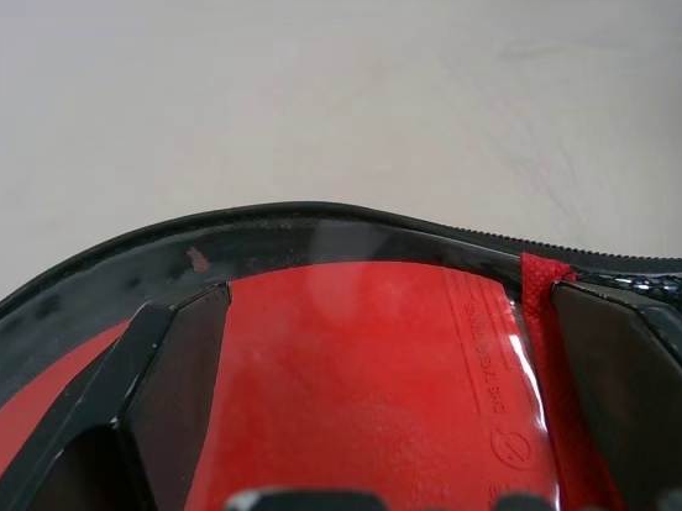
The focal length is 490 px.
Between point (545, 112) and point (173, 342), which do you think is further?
point (545, 112)

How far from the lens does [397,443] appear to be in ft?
0.323

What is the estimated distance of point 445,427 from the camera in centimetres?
9.9

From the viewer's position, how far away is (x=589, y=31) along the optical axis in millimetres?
231

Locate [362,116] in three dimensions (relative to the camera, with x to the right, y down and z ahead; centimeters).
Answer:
(1.0, -6.3, 22.1)

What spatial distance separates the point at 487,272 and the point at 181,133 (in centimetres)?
17.3

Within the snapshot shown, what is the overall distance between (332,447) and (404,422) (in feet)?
0.051

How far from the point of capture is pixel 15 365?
0.422ft

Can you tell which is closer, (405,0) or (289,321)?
(289,321)

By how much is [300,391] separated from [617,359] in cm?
6.3

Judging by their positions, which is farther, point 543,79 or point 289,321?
point 543,79

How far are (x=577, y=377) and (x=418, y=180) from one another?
0.110 meters

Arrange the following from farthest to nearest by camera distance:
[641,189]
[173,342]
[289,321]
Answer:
[641,189] → [289,321] → [173,342]

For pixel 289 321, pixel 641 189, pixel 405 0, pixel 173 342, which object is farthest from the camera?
pixel 405 0

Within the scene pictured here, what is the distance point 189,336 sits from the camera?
0.081 metres

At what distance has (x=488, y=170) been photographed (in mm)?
186

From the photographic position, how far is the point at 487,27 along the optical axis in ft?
0.816

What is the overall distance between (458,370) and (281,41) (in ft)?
0.767

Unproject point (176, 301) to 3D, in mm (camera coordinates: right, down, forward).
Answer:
(-27, 8, 82)

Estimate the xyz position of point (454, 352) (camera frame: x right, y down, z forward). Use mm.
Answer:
(25, 21, 107)

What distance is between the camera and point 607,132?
187mm

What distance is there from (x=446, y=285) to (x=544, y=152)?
0.326 ft

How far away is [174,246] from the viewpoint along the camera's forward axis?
0.139m
